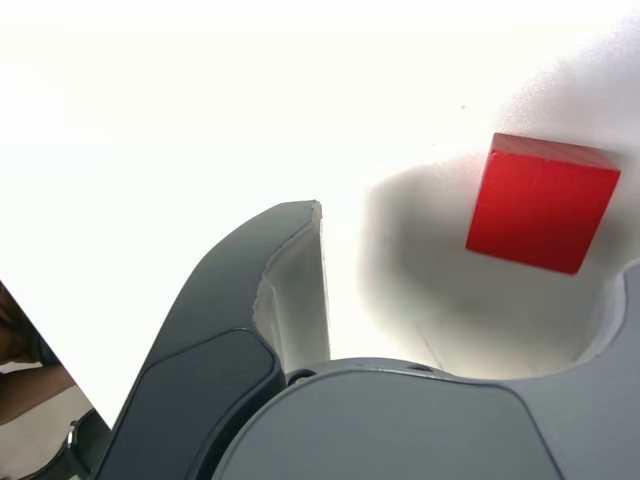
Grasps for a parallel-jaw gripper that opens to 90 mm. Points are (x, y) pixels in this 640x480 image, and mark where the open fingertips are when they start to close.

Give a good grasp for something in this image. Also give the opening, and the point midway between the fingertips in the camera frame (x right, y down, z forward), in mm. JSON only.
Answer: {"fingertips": [[452, 178], [616, 204]], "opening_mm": 64, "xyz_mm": [90, -21, 164]}

